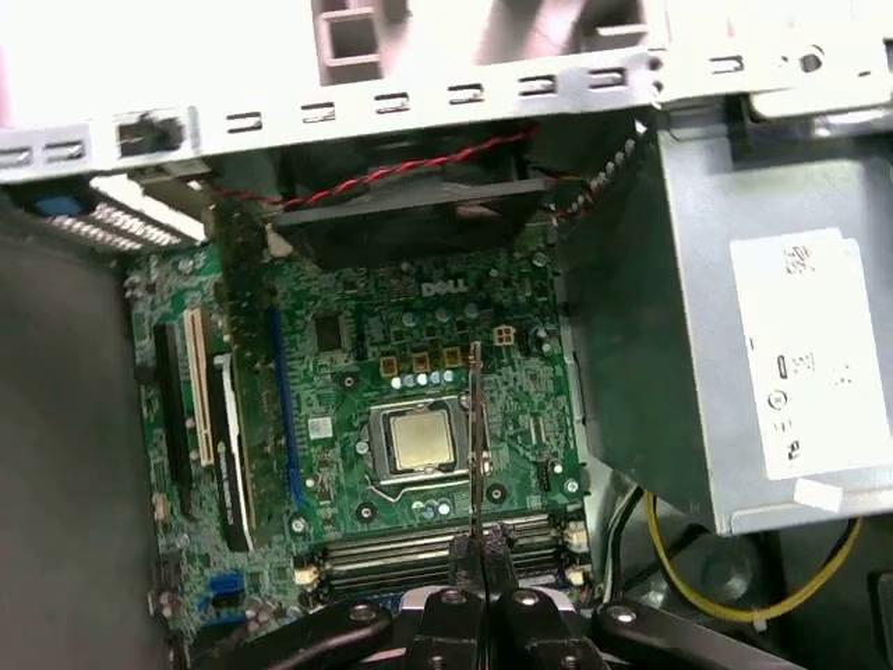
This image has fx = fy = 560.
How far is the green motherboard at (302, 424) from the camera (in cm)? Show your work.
True size: about 24.4 cm
Endpoints: (146, 442), (569, 394)
Apparent size = sqrt((569 - 146)^2 + (442 - 394)^2) = 426 px
Depth = focal length * true size / apparent size = 560 * 24.4 / 426 = 32.1 cm
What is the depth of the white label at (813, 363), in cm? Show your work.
True size: about 7.8 cm
Endpoints: (792, 235), (831, 470)
Apparent size = sqrt((831 - 792)^2 + (470 - 235)^2) = 238 px
Depth = focal length * true size / apparent size = 560 * 7.8 / 238 = 18.4 cm
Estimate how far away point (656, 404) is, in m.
0.215
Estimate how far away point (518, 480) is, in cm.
31.9
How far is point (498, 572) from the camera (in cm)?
13.1
